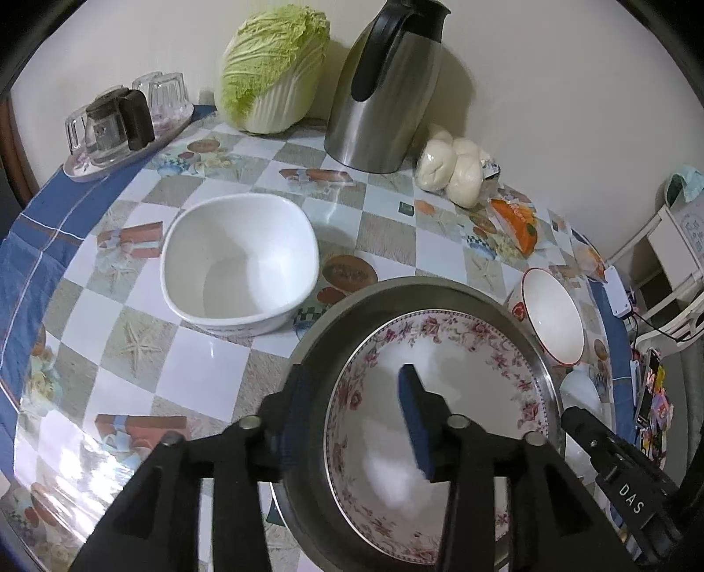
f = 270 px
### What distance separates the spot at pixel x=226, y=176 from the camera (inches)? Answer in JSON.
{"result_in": 11.1}

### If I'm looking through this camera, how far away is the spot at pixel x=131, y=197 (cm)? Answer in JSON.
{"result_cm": 23.2}

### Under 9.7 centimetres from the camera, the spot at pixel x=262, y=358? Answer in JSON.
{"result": false}

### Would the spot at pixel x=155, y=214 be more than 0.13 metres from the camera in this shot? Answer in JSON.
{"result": true}

